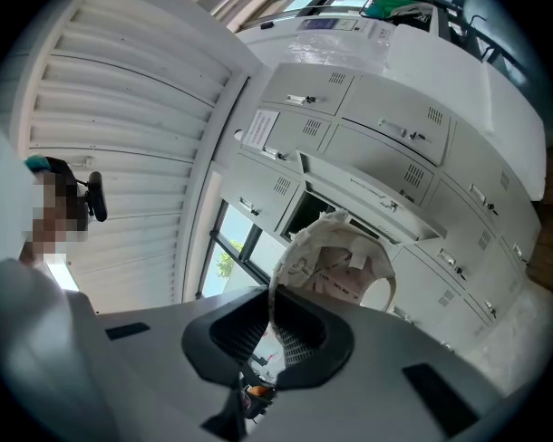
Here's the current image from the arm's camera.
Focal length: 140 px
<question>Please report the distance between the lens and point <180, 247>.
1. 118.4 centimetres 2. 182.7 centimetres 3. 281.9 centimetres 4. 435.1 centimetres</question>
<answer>2. 182.7 centimetres</answer>
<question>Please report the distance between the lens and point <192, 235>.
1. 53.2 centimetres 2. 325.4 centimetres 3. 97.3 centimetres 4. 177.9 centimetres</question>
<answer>4. 177.9 centimetres</answer>
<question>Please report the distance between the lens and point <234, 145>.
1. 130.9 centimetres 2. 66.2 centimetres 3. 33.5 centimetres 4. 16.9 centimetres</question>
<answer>1. 130.9 centimetres</answer>
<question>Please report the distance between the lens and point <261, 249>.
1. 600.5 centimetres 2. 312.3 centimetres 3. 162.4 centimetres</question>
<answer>3. 162.4 centimetres</answer>
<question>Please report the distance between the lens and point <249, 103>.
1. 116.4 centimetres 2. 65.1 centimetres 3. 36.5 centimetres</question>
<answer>1. 116.4 centimetres</answer>
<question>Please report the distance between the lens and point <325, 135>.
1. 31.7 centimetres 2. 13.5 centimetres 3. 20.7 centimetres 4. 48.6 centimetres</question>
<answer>4. 48.6 centimetres</answer>
